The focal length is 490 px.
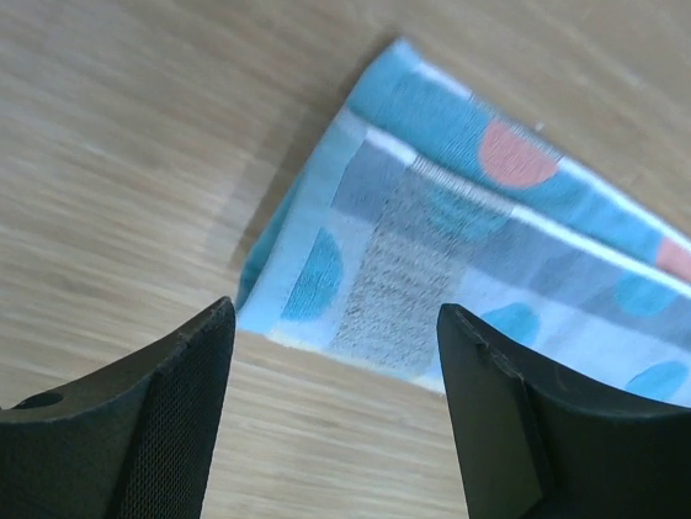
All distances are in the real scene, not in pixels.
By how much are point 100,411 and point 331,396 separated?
219mm

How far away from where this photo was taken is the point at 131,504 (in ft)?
0.246

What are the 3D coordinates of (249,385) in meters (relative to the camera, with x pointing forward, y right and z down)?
(0.260, -0.051, 0.067)

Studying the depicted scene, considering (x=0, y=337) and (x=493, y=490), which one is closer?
(x=493, y=490)

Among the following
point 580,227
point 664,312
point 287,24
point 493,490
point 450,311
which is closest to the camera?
point 493,490

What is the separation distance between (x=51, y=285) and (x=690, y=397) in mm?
408

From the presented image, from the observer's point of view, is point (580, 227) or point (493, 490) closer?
point (493, 490)

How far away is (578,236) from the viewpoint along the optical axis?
0.251 metres

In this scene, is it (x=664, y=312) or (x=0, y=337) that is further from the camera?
(x=664, y=312)

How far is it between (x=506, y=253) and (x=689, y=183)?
0.351 feet

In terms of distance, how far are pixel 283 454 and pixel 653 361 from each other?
24.6cm

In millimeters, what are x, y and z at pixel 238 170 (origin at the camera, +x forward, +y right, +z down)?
(203, -45, -37)

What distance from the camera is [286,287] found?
21.5 centimetres

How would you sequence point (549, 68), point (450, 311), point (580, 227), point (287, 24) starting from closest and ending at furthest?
point (450, 311) < point (287, 24) < point (549, 68) < point (580, 227)

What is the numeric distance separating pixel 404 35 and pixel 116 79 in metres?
0.111

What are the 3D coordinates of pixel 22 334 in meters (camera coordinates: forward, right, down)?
(0.221, -0.147, 0.034)

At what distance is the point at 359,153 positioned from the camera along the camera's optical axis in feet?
0.658

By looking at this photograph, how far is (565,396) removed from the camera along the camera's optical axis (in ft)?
0.242

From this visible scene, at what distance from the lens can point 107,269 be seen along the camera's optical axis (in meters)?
0.213

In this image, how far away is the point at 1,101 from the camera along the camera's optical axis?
0.174 metres

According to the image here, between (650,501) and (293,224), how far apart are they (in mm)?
169

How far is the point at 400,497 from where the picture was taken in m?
0.334

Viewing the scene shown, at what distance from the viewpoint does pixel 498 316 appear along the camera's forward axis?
0.267 metres
